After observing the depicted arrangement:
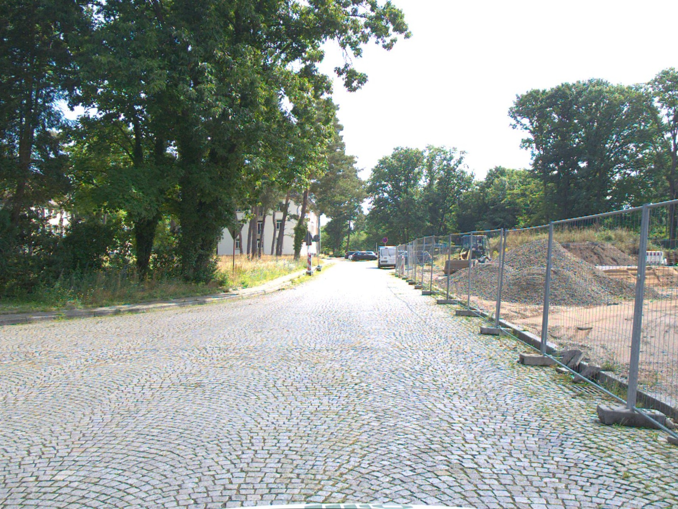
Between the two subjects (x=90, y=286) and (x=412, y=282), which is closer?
(x=90, y=286)

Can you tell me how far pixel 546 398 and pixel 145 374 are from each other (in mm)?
4868

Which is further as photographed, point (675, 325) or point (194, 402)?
point (675, 325)

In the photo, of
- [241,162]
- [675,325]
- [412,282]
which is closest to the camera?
[675,325]

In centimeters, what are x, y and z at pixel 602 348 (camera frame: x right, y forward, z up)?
(489, 1286, -166)

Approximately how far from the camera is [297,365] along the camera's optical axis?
935cm

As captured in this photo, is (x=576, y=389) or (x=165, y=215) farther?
(x=165, y=215)

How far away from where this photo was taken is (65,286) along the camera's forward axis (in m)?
21.9

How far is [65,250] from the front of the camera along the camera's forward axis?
895 inches

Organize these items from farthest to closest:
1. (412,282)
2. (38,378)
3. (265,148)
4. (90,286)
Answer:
1. (412,282)
2. (265,148)
3. (90,286)
4. (38,378)

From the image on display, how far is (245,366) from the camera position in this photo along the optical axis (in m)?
9.35

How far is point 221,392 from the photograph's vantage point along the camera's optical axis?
764 cm

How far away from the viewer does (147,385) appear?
26.5ft

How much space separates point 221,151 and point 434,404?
18.3 metres

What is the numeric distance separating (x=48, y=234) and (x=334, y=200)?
53.2 m

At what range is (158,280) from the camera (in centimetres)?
2656

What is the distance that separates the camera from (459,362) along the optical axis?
9.85 meters

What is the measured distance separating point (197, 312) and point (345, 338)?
7485 millimetres

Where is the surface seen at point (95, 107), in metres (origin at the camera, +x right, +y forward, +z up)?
(-9.83, 27.32, 5.62)

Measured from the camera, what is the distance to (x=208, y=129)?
2382cm

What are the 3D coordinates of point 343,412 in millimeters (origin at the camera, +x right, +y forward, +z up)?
(41, 6807, -1498)

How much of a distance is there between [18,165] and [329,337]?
599 inches

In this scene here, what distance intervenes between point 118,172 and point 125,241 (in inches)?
96.0
